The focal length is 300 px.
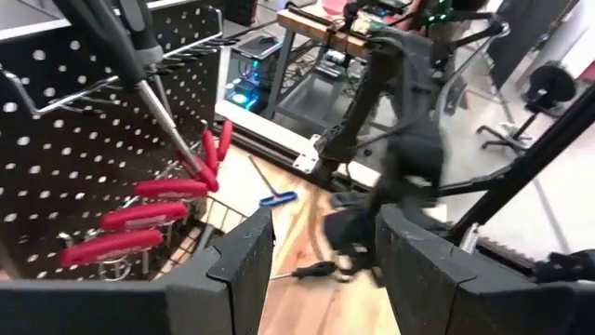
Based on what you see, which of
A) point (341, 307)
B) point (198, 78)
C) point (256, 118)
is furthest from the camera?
point (256, 118)

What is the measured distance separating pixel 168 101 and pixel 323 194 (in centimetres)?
51.3

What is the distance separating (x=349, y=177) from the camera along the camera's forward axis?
813 mm

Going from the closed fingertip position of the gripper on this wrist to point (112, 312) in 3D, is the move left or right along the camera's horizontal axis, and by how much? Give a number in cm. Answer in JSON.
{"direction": "left", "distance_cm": 3.2}

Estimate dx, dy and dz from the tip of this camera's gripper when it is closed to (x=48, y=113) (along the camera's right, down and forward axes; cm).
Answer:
(-18.0, -5.8, 9.3)

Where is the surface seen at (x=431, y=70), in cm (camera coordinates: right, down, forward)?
(19.5, -14.7, 44.0)

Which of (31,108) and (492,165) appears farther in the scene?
(492,165)

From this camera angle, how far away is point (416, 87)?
420mm

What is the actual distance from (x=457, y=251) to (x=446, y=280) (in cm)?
1.3

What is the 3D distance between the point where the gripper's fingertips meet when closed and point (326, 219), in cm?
37.1

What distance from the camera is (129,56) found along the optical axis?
0.678 feet

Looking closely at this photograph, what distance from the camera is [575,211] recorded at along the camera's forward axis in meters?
2.75

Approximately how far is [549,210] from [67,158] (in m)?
3.43

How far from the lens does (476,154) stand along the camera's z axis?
306.0cm

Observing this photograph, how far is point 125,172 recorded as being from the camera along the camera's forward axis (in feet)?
1.01

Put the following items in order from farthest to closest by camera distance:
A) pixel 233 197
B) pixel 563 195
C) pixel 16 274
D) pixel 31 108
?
pixel 563 195 → pixel 233 197 → pixel 16 274 → pixel 31 108

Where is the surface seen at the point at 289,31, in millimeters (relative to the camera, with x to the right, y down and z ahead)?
(-61, -873, 1886)

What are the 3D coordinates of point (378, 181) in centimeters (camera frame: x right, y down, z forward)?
(11.0, 1.6, 41.7)

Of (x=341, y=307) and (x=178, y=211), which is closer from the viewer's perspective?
(x=178, y=211)

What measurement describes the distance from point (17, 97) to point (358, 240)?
40.2cm

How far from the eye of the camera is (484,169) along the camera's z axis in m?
2.86

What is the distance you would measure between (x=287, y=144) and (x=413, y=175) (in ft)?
1.76

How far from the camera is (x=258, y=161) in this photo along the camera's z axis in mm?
815

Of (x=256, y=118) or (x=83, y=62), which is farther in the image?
(x=256, y=118)

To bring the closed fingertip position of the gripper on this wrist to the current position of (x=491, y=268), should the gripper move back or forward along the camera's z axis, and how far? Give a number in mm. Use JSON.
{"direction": "back", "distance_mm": 46}

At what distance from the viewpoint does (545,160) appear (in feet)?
1.83

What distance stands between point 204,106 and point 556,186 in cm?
376.3
